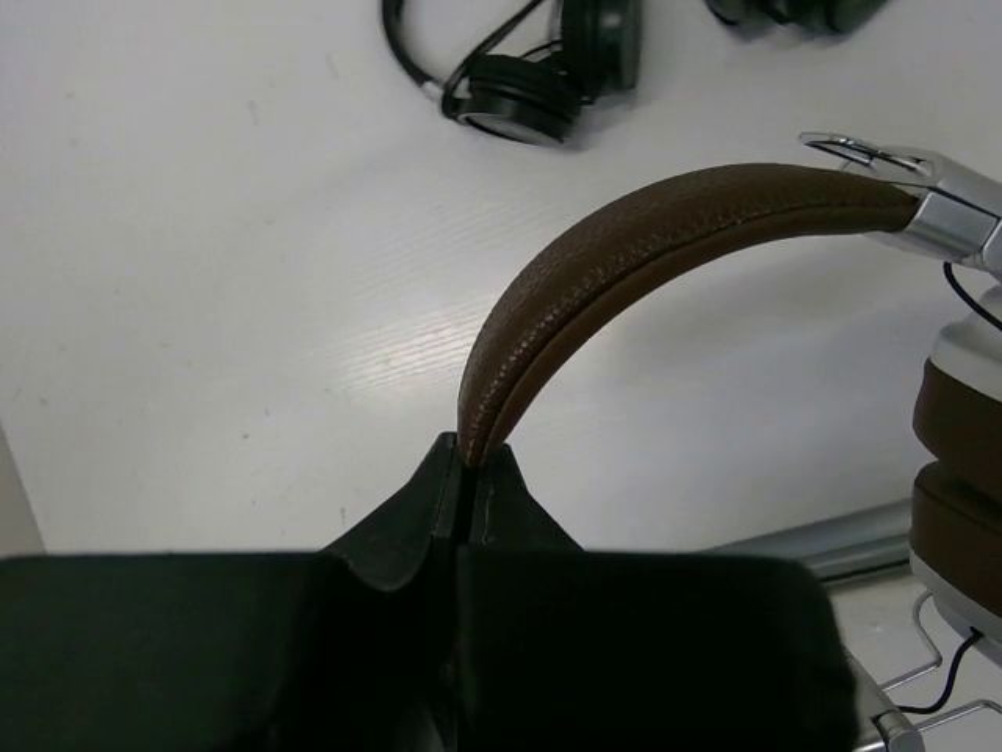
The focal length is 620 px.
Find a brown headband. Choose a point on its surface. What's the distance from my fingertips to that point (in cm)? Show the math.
Where the fingertips would meet: at (475, 450), depth ≈ 14.9 cm
Brown headband: at (680, 223), depth ≈ 10.3 cm
Ahead = object depth − fingertip depth = 10.3 − 14.9 = -4.6 cm
Right of the fingertips ≈ 3.6 cm
Down from the fingertips ≈ -4.3 cm
Distance = √(ahead² + right² + down²) = √((-4.6)² + 3.6² + (-4.3)²) = 7.3 cm
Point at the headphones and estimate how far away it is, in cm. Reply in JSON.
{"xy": [526, 97], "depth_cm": 32.3}
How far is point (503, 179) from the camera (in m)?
0.391
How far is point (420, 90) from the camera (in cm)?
39.7
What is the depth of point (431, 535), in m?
0.086
